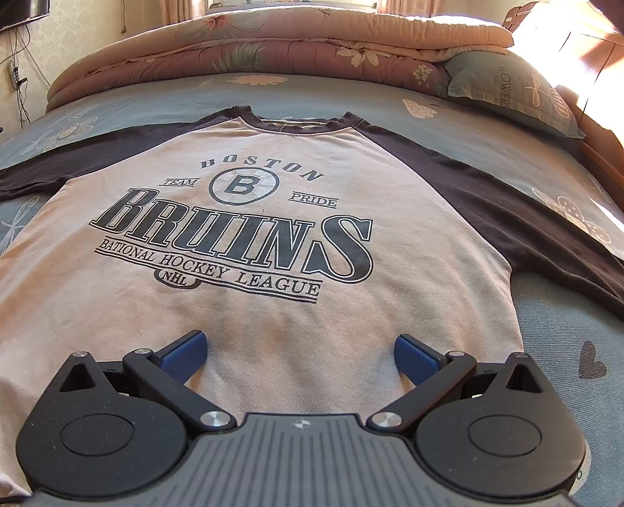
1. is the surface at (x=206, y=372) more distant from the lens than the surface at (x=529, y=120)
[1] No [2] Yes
1
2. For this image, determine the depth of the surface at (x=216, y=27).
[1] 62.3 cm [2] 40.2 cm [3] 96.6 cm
1
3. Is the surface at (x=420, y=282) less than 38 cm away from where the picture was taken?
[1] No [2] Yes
2
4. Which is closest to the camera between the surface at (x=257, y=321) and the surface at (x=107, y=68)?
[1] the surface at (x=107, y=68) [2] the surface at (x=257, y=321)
2
